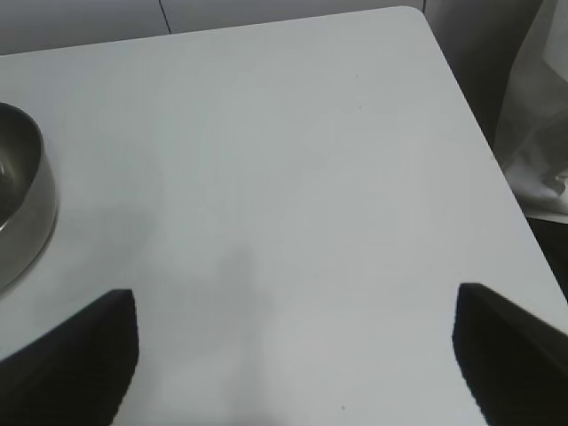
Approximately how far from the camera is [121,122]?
51.6cm

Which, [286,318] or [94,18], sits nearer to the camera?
[286,318]

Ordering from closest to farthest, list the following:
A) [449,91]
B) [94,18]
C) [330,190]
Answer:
[330,190] < [449,91] < [94,18]

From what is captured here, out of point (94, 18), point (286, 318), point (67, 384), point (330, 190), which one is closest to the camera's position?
point (67, 384)

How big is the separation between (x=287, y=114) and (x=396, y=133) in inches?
4.77

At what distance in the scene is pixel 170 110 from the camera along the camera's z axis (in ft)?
1.728

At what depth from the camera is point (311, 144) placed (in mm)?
481

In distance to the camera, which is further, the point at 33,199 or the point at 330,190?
the point at 330,190

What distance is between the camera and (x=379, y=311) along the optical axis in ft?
1.162

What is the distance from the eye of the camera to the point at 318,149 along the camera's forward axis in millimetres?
475

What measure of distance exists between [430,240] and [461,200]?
0.188 ft

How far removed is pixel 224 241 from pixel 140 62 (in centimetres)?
31.8

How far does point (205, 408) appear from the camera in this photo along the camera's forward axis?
0.313 m

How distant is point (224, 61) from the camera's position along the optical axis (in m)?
0.586

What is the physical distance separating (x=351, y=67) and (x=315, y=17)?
0.420 ft

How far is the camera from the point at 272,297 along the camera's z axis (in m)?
0.365

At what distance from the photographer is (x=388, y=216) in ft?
1.358

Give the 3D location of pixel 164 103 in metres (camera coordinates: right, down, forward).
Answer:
(-0.143, -0.117, 0.536)

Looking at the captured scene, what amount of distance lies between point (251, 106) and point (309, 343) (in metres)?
0.291

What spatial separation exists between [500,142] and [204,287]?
0.482m

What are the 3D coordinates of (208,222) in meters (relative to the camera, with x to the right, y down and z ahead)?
(-0.072, 0.018, 0.418)

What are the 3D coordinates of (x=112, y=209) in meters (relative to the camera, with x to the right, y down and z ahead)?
(-0.165, 0.006, 0.432)
